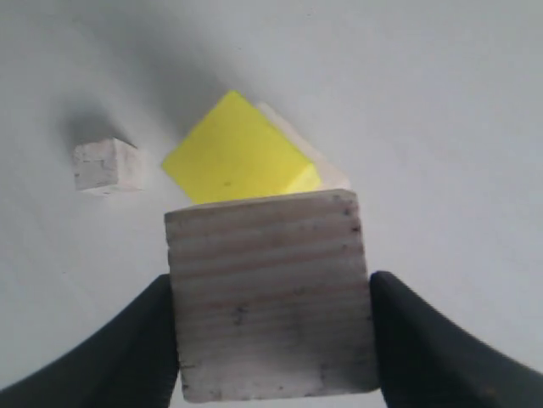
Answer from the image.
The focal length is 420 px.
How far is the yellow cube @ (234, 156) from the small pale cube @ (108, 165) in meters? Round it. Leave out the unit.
0.17
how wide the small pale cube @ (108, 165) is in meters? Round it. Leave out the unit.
0.06
